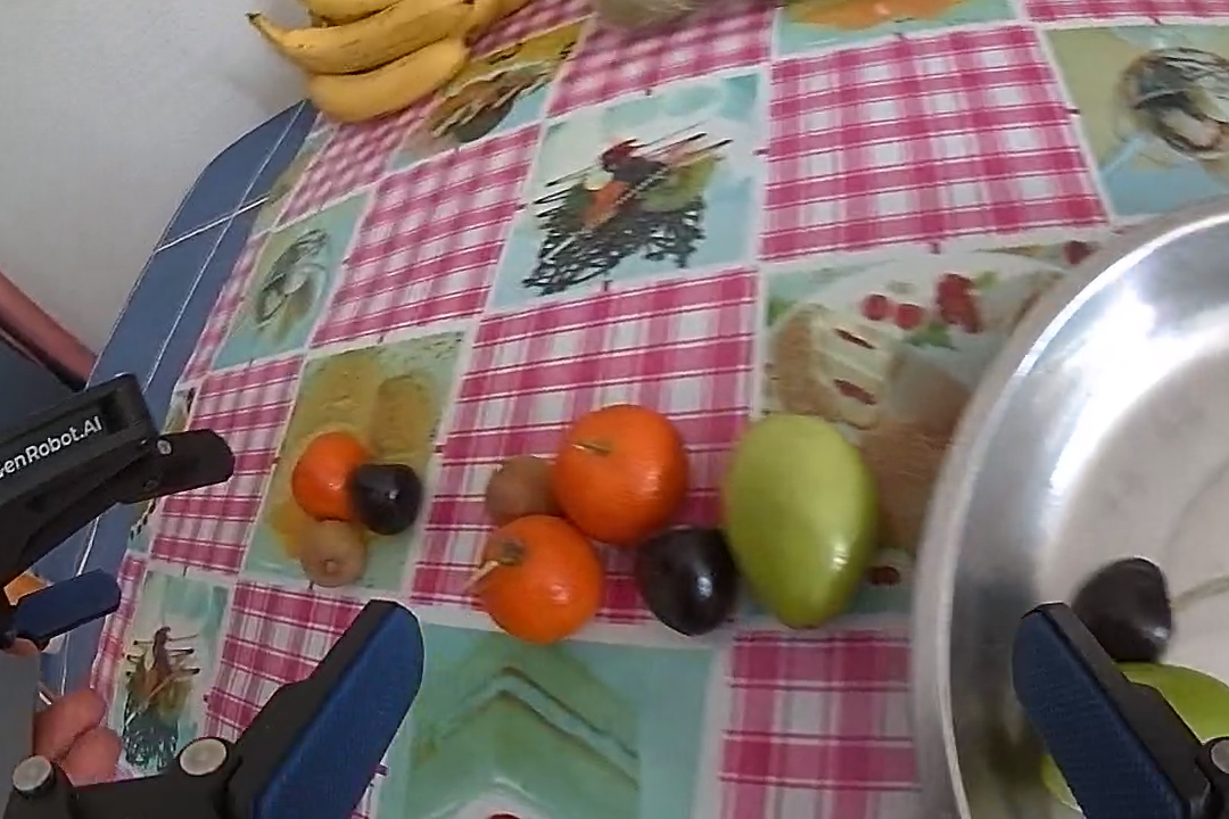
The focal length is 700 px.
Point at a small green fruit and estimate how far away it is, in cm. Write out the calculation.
Position in the image: (801, 512)
Edges: (799, 415), (799, 627)
Span in the image = 627 - 415 = 212 px
Physical span ≈ 5.2 cm
Distance = focal length * physical span / span in the image = 700 * 5.2 / 212 = 17.2 cm
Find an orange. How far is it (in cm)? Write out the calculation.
Position in the image: (624, 466)
Edges: (599, 540), (643, 407)
Span in the image = sqrt((643 - 599)^2 + (540 - 407)^2) = 140 px
Physical span ≈ 3.9 cm
Distance = focal length * physical span / span in the image = 700 * 3.9 / 140 = 19.5 cm
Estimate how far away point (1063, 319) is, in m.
0.158
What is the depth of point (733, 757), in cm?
16.7
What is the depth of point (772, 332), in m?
0.225
